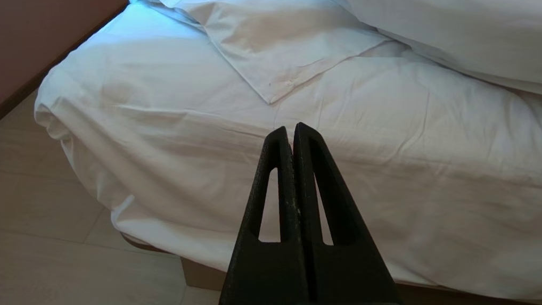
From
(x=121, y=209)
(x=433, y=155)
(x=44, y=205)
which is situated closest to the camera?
(x=433, y=155)

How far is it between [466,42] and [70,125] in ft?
1.723

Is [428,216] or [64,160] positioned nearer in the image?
[428,216]

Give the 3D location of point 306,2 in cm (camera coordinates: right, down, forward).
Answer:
(5.7, -24.3, 56.1)

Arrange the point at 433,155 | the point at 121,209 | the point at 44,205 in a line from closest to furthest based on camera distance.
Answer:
the point at 433,155
the point at 121,209
the point at 44,205

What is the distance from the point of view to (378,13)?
46.6cm

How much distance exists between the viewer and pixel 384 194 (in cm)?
46.5

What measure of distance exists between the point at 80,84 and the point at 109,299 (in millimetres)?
572

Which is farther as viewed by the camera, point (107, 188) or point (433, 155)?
point (107, 188)

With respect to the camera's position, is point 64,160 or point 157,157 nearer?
point 157,157

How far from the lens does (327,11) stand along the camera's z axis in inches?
22.75

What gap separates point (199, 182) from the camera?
49.2 centimetres

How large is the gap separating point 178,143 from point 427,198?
0.337m

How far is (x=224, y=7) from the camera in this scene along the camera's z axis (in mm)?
509

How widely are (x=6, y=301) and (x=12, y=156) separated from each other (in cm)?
51.1

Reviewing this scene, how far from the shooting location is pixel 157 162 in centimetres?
48.3

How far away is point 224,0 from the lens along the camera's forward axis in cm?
51.9

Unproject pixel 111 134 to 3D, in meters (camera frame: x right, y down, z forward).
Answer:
(-0.220, -0.024, 0.471)

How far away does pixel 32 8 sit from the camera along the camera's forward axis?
1.413 metres

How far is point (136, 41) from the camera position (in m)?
0.532

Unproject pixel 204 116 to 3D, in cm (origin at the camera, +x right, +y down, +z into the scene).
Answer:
(-8.8, -4.8, 45.3)

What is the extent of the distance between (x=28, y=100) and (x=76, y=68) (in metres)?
1.052

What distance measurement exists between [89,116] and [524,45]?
539 mm
